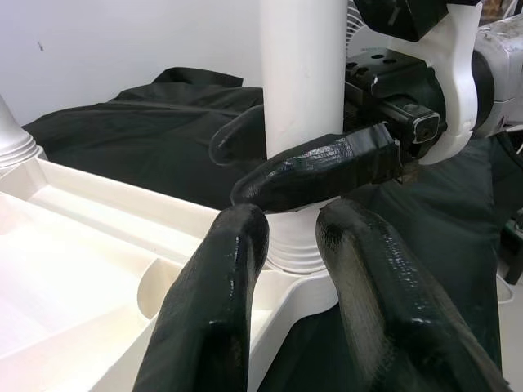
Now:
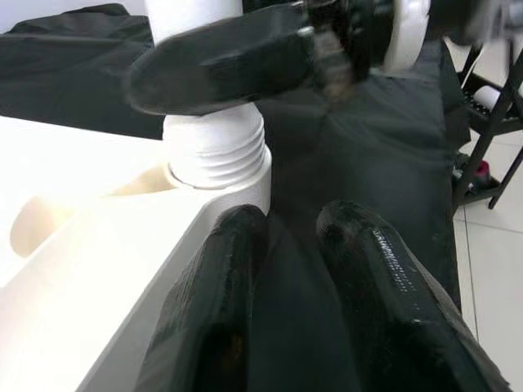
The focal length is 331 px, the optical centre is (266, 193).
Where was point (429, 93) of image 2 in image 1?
[478, 166]
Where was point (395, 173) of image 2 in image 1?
[441, 244]
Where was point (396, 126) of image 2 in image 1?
[444, 198]
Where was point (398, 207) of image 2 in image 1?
[441, 277]
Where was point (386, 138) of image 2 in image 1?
[433, 209]
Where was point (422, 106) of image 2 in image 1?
[470, 179]
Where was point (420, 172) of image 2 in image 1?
[465, 244]
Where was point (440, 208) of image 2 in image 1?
[483, 281]
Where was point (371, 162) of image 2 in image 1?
[418, 232]
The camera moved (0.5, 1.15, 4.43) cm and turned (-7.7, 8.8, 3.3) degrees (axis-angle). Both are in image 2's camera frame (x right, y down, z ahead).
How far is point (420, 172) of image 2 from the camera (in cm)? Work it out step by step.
Match in image 1: (465, 244)
Lens distortion: small
Corrected for the turn = (465, 244) rotated by (7.7, -8.8, -3.3) degrees = (401, 188)
Shift in x = 401 − 420 = -19 px
Pixels from centre = 401 − 266 = 135 px
Depth = (focal length × move right − pixels from centre × move ahead) ÷ shift = (331 × 0.5 − 135 × 4.43) ÷ (-19) = (165.5 − 598.05) ÷ (-19) = -432.55 ÷ (-19) = 22.8 cm
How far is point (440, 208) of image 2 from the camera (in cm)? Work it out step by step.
Match in image 1: (483, 281)
Lens distortion: small
Corrected for the turn = (483, 281) rotated by (7.7, -8.8, -3.3) degrees = (416, 220)
Shift in x = 416 − 440 = -24 px
Pixels from centre = 416 − 266 = 150 px
Depth = (focal length × move right − pixels from centre × move ahead) ÷ shift = (331 × 0.5 − 150 × 4.43) ÷ (-24) = (165.5 − 664.5) ÷ (-24) = -499 ÷ (-24) = 20.8 cm
